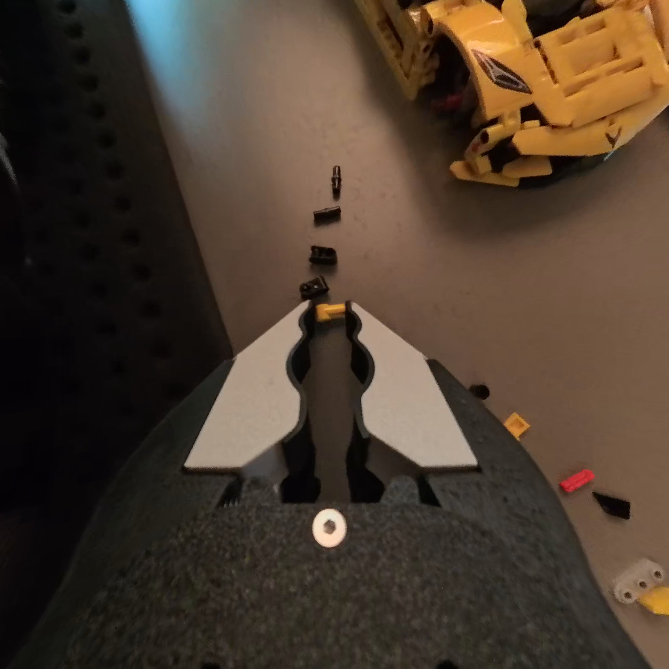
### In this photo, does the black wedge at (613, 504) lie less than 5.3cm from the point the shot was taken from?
No

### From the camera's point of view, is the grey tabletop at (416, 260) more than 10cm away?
Yes

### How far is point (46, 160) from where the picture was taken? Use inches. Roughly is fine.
6in

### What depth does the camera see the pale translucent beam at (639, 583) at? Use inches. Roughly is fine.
5in

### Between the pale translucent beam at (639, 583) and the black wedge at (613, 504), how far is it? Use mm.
33mm

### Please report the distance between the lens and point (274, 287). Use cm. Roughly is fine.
16cm

